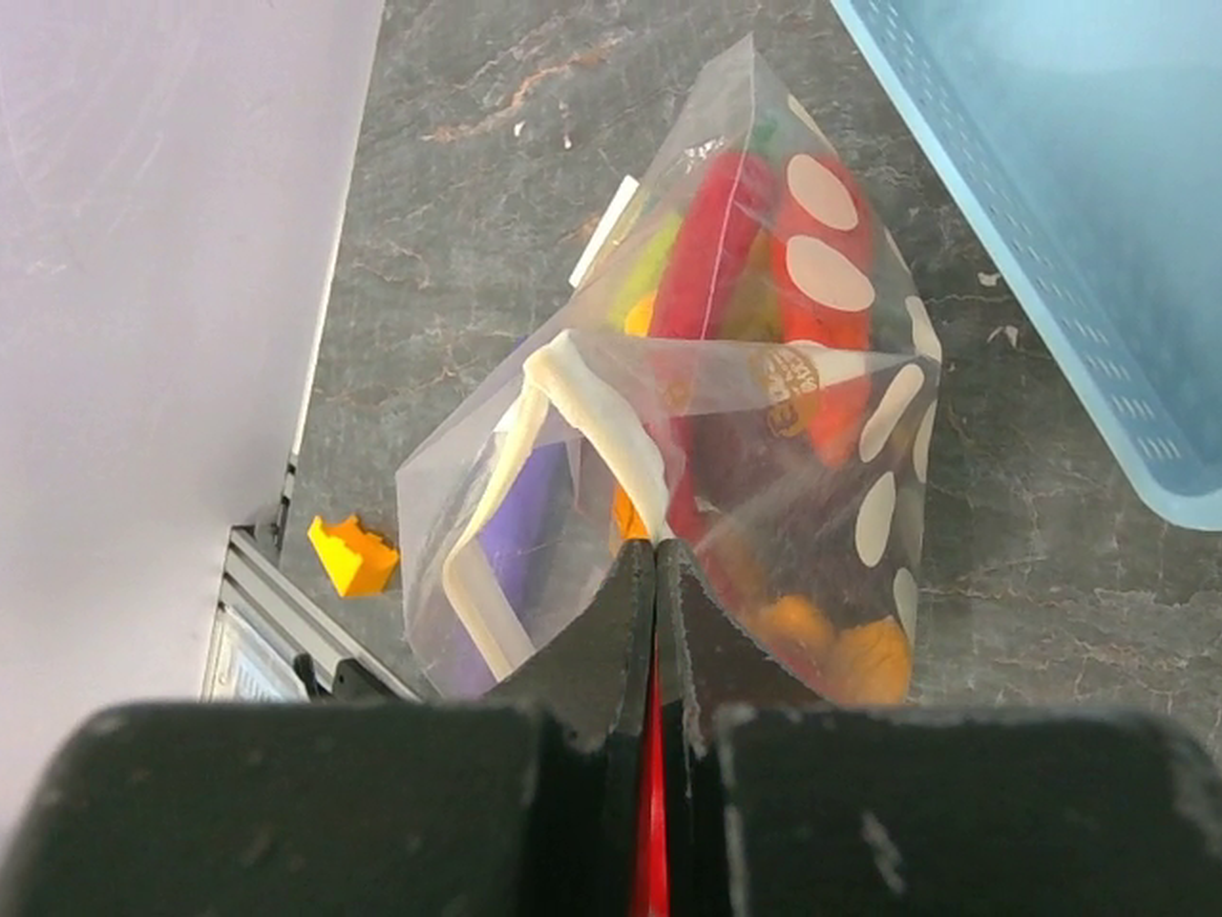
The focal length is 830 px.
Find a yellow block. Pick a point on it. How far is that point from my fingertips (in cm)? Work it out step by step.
Where the fingertips would meet: pixel (657, 554), depth ≈ 15.0 cm
Yellow block: pixel (358, 558), depth ≈ 56.7 cm
Forward = object depth − fingertip depth = 56.7 − 15.0 = 41.7 cm
Right of the fingertips ≈ -21.0 cm
Down from the fingertips ≈ 5.0 cm
Straight-line distance = √(forward² + right² + down²) = √(41.7² + (-21.0)² + 5.0²) = 47.0 cm
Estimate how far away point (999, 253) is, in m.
0.25
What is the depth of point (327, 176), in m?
0.69
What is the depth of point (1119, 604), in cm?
30.4
